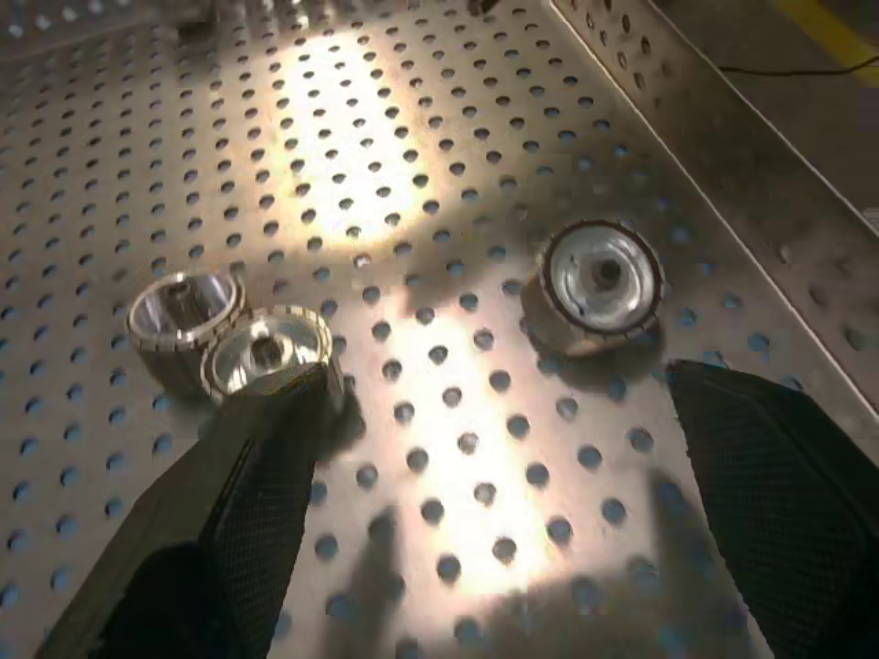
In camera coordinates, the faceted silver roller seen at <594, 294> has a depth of 15.4 cm.
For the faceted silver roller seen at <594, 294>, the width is 4.1 cm.
